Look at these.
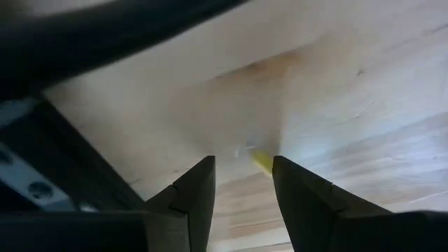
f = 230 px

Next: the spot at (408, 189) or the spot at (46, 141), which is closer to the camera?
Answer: The spot at (46, 141).
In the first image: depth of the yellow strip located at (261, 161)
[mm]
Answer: Roughly 124 millimetres.
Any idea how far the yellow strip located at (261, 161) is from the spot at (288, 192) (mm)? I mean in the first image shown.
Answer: Roughly 38 millimetres.
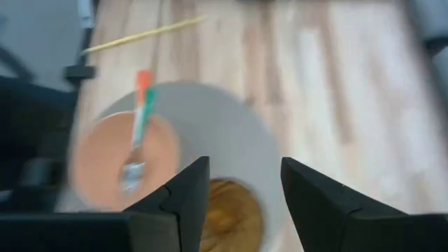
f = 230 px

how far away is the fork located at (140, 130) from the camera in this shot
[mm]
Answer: Roughly 354 millimetres.
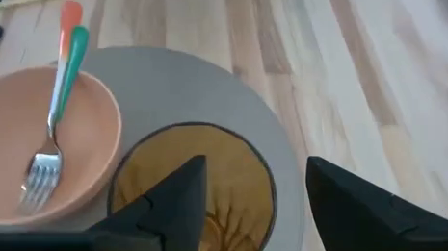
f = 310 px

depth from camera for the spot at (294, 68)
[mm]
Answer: Roughly 422 millimetres.
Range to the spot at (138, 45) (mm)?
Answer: Roughly 421 millimetres.
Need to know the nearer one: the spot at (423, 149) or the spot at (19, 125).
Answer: The spot at (19, 125).
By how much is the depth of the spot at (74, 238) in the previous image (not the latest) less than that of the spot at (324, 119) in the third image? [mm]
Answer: 349 millimetres.
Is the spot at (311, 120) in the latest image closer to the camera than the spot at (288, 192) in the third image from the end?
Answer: No.
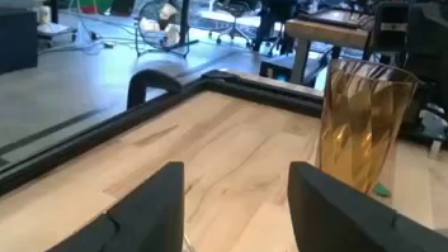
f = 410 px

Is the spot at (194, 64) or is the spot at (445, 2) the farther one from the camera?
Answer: The spot at (194, 64).
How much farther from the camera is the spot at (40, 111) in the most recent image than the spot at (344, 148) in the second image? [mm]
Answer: 2327 millimetres.
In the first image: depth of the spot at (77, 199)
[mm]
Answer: Roughly 116 millimetres.
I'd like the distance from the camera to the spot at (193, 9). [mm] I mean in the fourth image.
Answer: Roughly 4616 millimetres.
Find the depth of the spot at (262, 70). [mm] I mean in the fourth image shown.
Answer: Roughly 2855 millimetres.
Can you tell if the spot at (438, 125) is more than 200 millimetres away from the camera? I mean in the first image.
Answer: No.
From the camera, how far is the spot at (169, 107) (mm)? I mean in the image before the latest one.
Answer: Roughly 376 millimetres.
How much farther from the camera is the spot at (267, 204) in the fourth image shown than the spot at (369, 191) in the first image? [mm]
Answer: 320 millimetres.
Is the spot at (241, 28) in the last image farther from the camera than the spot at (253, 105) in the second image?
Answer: Yes.
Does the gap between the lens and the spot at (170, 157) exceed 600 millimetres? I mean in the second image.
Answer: No.
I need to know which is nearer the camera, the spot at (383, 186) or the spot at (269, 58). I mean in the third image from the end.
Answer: The spot at (383, 186).
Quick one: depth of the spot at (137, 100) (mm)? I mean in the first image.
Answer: Roughly 102 millimetres.
